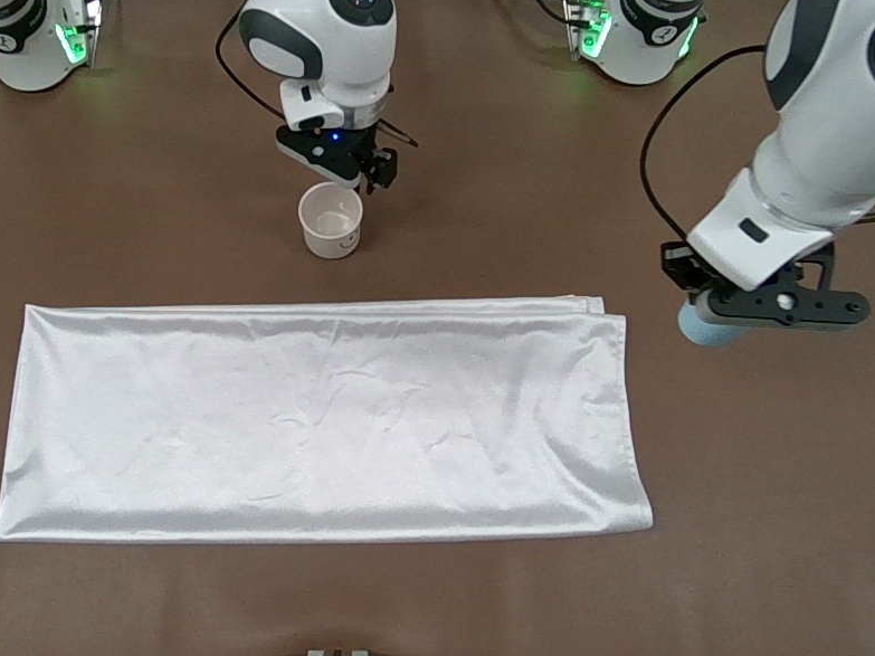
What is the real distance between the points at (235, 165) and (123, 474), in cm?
52.0
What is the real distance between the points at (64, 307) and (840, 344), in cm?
116.4
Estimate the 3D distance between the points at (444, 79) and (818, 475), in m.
0.826
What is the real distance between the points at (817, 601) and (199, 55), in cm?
124.4
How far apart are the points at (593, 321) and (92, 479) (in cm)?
76.0
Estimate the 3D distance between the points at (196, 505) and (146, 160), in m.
0.574
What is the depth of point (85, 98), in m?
1.271
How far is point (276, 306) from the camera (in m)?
1.108
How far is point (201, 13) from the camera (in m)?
1.326
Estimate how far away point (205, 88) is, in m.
1.269
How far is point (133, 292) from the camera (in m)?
1.147
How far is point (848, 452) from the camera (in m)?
1.038
